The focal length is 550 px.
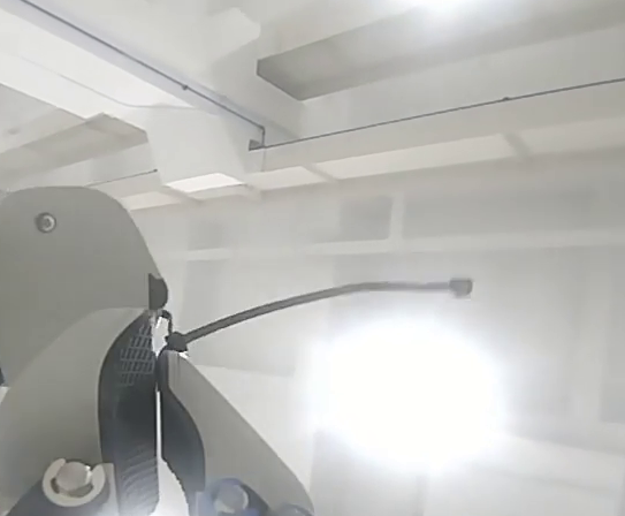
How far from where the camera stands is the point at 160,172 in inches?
267.69

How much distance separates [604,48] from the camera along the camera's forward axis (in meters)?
5.707

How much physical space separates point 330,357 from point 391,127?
268.9 cm

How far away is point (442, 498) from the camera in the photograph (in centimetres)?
584.8

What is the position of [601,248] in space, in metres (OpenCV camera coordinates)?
(2.595, -0.050, 5.855)

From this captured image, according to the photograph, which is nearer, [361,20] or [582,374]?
[582,374]

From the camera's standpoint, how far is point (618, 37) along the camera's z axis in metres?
5.674

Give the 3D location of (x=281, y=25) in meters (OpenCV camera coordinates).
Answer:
(-0.377, -2.551, 6.732)

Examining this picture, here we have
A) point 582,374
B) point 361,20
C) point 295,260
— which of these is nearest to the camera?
point 582,374

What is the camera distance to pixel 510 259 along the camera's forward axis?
639.0 cm

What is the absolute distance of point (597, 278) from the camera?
226.94 inches

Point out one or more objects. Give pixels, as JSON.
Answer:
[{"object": "zip tie", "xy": [310, 300]}]

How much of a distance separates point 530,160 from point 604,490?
3256 mm

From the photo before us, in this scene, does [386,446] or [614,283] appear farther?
[386,446]

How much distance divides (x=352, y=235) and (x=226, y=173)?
1766 millimetres

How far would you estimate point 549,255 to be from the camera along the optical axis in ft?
20.132

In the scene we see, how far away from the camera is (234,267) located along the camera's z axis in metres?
7.549

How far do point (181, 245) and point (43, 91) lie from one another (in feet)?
8.957
